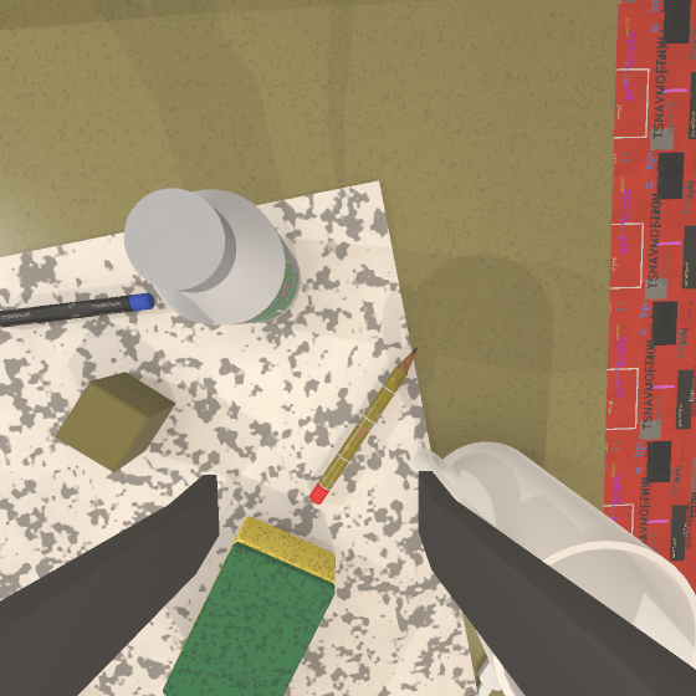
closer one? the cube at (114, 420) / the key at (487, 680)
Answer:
The cube
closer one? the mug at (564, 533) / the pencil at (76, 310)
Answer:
The mug
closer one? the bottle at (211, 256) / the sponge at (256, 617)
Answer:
The bottle
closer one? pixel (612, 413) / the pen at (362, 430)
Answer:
The pen at (362, 430)
